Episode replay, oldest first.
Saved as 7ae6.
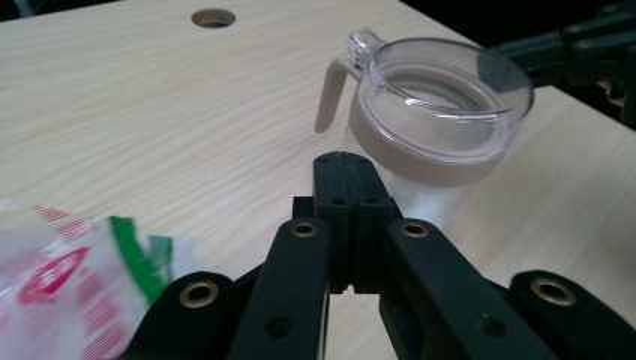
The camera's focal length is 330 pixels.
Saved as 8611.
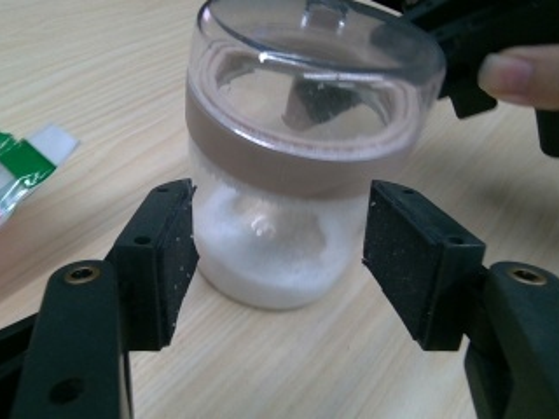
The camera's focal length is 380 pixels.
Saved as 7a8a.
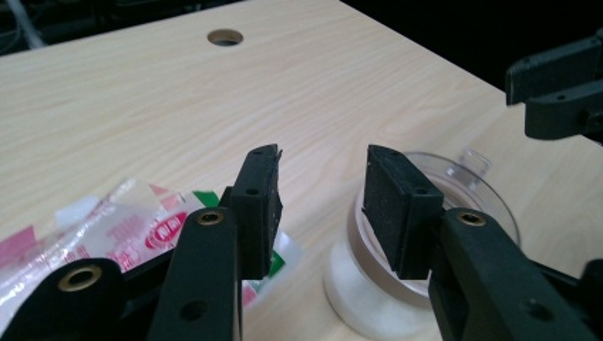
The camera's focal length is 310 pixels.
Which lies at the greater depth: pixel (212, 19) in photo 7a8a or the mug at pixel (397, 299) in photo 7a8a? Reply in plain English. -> As for pixel (212, 19) in photo 7a8a and the mug at pixel (397, 299) in photo 7a8a, the farther away is pixel (212, 19) in photo 7a8a.
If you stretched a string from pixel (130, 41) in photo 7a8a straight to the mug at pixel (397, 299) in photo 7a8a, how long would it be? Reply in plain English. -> The vector from pixel (130, 41) in photo 7a8a to the mug at pixel (397, 299) in photo 7a8a has a length of 42.9 centimetres.
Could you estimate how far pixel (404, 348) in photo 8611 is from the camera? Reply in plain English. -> The distance between the lens and pixel (404, 348) in photo 8611 is 16.9 centimetres.
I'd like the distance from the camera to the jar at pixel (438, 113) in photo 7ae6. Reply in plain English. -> From the lens, the jar at pixel (438, 113) in photo 7ae6 is about 11.9 centimetres away.
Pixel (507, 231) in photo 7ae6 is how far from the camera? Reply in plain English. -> The range from the camera to pixel (507, 231) in photo 7ae6 is 23.3 centimetres.
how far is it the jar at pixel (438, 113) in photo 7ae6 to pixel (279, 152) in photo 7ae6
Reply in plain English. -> The segment joining the jar at pixel (438, 113) in photo 7ae6 and pixel (279, 152) in photo 7ae6 has a length of 15.5 centimetres.
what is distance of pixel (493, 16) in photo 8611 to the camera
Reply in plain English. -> Pixel (493, 16) in photo 8611 appears at a camera distance of 15.0 centimetres.
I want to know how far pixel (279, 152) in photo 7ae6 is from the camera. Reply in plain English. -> Pixel (279, 152) in photo 7ae6 sits 25.6 centimetres from the camera.
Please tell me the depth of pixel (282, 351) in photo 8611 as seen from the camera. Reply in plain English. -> Seen from the camera, pixel (282, 351) in photo 8611 lies at a depth of 15.9 centimetres.
